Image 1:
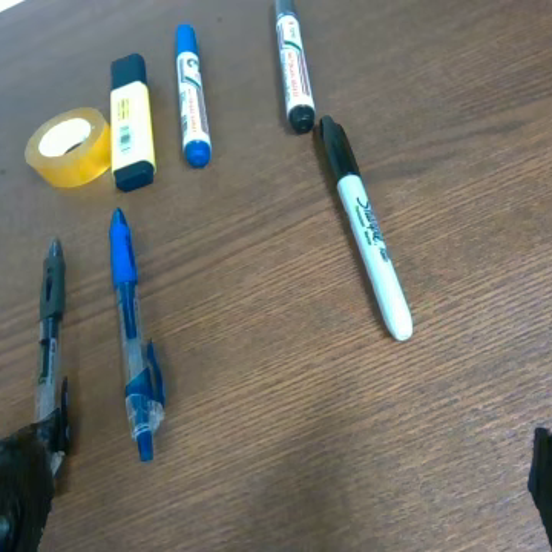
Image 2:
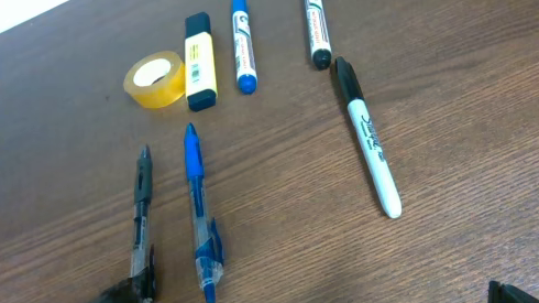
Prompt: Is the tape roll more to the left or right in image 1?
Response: Left.

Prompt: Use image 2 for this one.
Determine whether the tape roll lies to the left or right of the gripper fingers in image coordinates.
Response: Left.

